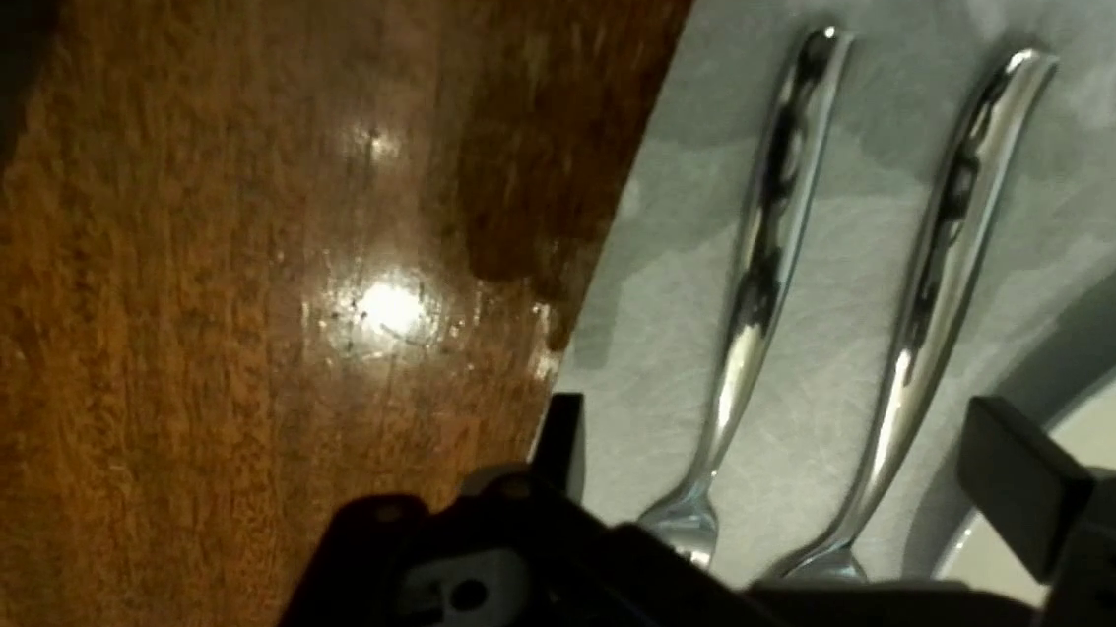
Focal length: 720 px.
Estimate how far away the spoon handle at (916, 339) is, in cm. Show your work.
Physical size ~ 13.9 cm
Edges: (842, 546), (1023, 48)
Apparent size = sqrt((1023 - 842)**2 + (546 - 48)**2) = 530 px
Depth = focal length * physical size / apparent size = 720 * 13.9 / 530 = 18.9 cm
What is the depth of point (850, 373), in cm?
19.0
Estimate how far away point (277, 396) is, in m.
0.17
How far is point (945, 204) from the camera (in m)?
0.17
